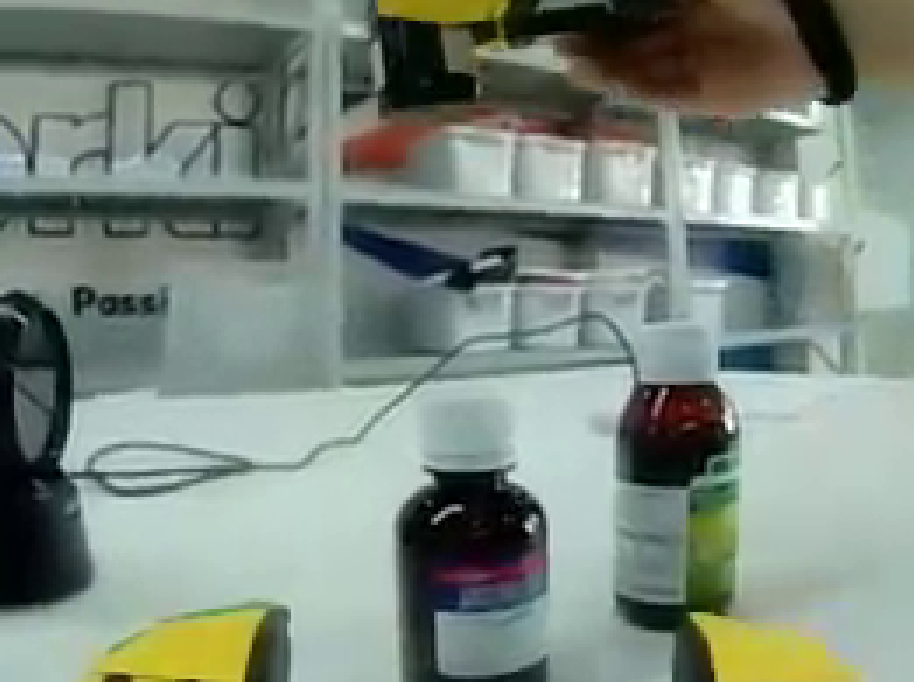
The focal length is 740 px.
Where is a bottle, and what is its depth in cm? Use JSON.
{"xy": [471, 536], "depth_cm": 20.1}
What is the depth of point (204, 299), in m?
1.325
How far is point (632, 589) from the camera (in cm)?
26.0
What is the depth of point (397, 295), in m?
1.730
